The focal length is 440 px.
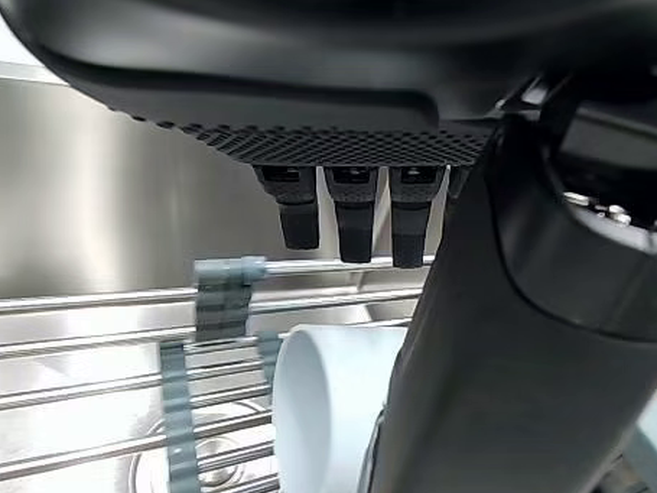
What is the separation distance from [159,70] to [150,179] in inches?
11.54

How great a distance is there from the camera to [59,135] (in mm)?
309

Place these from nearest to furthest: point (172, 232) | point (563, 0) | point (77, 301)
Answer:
point (563, 0)
point (77, 301)
point (172, 232)

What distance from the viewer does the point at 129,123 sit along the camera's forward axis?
0.315 meters

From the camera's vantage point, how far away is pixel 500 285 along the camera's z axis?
2.20 inches

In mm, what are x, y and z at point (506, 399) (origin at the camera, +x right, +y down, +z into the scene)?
(27, 23, 64)

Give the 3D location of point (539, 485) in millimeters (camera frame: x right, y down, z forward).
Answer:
(37, 41, 72)

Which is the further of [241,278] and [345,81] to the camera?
[241,278]

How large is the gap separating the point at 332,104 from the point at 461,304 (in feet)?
0.112

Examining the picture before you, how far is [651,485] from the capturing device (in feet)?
0.596

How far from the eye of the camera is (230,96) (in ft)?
0.212

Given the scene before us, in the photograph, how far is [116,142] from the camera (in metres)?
0.319

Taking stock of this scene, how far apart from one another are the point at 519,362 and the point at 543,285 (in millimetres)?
14

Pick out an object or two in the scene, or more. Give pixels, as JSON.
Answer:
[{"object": "cup", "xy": [325, 418]}]

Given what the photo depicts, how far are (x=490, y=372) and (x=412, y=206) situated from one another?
9.9 cm

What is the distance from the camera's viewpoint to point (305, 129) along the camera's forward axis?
0.079m

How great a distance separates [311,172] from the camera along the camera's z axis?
143mm
